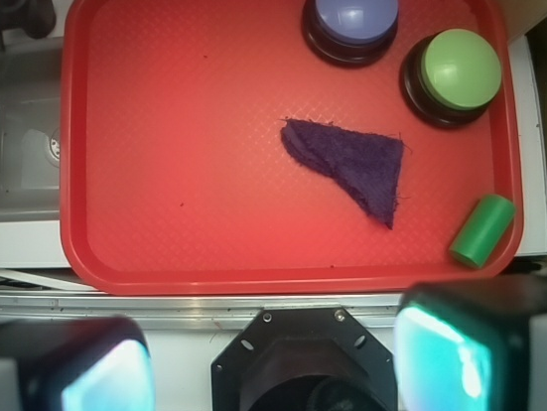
Input: How much distance separates the camera from the red tray seen at (x=173, y=126)? Roughly is fine. Spell it out.
Output: Thirty centimetres
Input: Is there a purple button in view? (Y/N)
Output: Y
